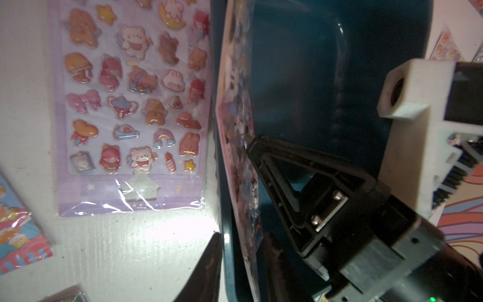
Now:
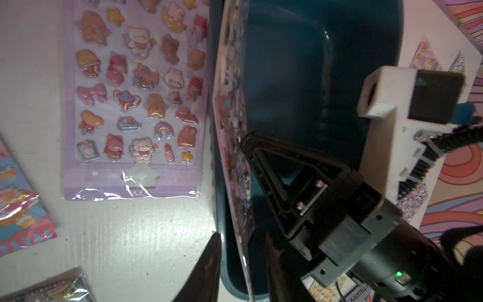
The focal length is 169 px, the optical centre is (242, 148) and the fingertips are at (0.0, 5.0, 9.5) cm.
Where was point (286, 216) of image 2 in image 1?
[300, 231]
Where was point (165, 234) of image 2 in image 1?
[168, 247]
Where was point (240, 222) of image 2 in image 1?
[247, 235]
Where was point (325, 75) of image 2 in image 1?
[338, 72]
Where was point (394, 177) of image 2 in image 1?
[427, 188]
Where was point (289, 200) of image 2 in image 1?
[302, 212]
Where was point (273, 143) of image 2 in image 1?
[283, 149]
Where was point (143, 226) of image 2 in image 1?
[145, 240]
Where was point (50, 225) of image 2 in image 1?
[44, 243]
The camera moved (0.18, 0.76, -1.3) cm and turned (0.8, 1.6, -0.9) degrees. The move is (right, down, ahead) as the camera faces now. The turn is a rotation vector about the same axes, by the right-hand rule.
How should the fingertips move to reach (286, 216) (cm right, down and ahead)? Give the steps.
Match in image 1: (300, 231)
Lens distortion: small
Corrected for the turn = (300, 231) rotated by (-0.8, -1.6, 0.9) degrees = (294, 234)
Parallax in y = 234 - 216 = 18 px
Pixels from centre = 234 - 148 = 86 px
Depth = (focal length * move down - pixels from centre * move ahead) / parallax = (169 * 0.76 - 86 * (-1.3)) / 18 = (128.44 - (-111.8)) / 18 = 240.24 / 18 = 13.3 cm
Right of the camera: about 3.5 cm
Down from the camera: about 5.0 cm
From the fingertips = (right, down, depth) - fingertips = (3.5, 5.0, 13.3) - (0.0, 5.0, 9.5) = (3.5, 0.0, 3.8) cm
Is that point where the fingertips would close? no
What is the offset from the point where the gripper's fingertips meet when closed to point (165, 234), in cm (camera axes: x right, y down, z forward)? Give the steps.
Match in image 1: (168, 247)
Lens distortion: small
Corrected for the turn = (168, 247) rotated by (-0.8, -1.6, 0.9) degrees = (160, 250)
Parallax in y = 250 - 234 = 16 px
Pixels from centre = 250 - 148 = 102 px
Depth = (focal length * move down - pixels from centre * move ahead) / parallax = (169 * 0.76 - 102 * (-1.3)) / 16 = (128.44 - (-132.6)) / 16 = 261.04 / 16 = 16.3 cm
Right of the camera: about -7.4 cm
Down from the camera: about 7.8 cm
From the fingertips = (right, down, depth) - fingertips = (-7.4, 7.8, 16.3) - (0.0, 5.0, 9.5) = (-7.4, 2.8, 6.8) cm
Is that point where the fingertips would close? no
